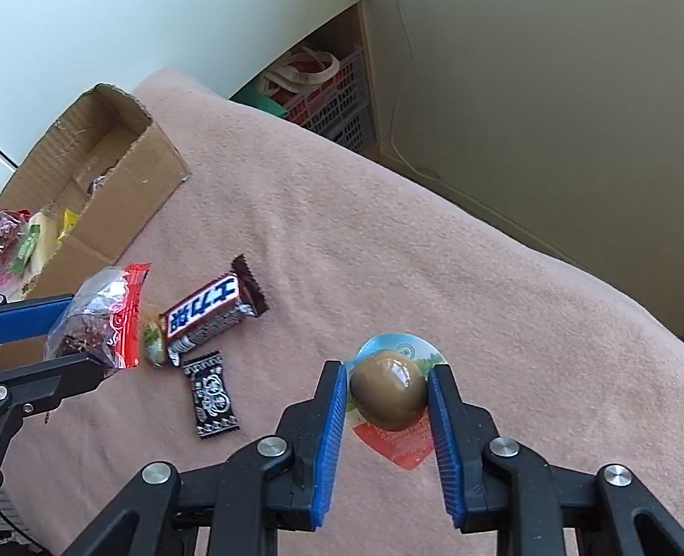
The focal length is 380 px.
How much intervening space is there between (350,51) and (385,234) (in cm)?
63.7

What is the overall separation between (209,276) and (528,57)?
1.767 ft

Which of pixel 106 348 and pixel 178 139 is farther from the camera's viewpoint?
pixel 178 139

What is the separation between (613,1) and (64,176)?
67.4cm

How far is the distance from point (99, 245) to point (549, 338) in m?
0.312

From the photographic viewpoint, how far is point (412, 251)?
0.752ft

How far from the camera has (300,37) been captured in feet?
1.784

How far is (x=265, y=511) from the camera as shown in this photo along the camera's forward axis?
0.206ft

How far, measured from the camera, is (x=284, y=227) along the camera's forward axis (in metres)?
0.252

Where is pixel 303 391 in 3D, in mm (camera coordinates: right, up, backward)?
(-23, -65, -212)

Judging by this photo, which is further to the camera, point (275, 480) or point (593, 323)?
point (593, 323)

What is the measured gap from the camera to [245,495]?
0.064 m

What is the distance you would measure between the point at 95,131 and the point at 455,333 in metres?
0.399

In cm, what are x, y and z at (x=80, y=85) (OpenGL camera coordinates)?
(-30.5, 21.5, -31.8)

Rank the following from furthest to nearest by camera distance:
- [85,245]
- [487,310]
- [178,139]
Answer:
[178,139]
[85,245]
[487,310]

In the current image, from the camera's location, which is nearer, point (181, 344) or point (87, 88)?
point (181, 344)

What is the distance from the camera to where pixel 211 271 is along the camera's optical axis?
0.825 ft

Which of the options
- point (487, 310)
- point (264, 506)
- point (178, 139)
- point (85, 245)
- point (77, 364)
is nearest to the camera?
point (264, 506)

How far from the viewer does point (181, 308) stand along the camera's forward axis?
22.4 centimetres

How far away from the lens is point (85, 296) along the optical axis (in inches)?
5.53

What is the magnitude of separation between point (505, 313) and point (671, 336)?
123mm

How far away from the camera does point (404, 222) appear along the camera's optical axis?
23.7 cm

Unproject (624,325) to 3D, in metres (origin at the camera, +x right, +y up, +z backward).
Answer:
(0.170, -0.029, -0.183)
